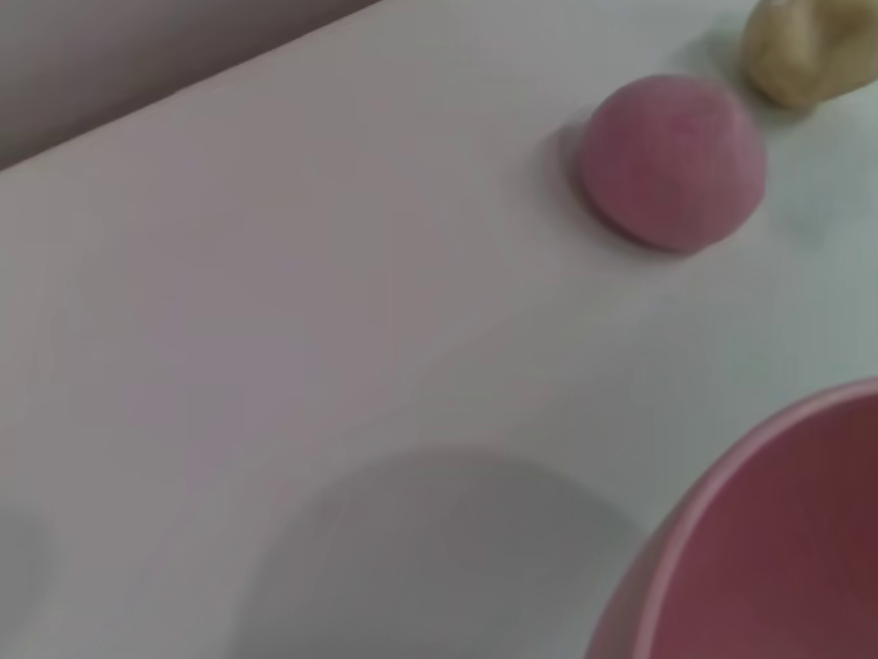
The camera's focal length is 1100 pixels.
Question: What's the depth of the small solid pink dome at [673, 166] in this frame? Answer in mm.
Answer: 379

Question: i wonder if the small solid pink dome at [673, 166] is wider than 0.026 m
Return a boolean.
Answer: true

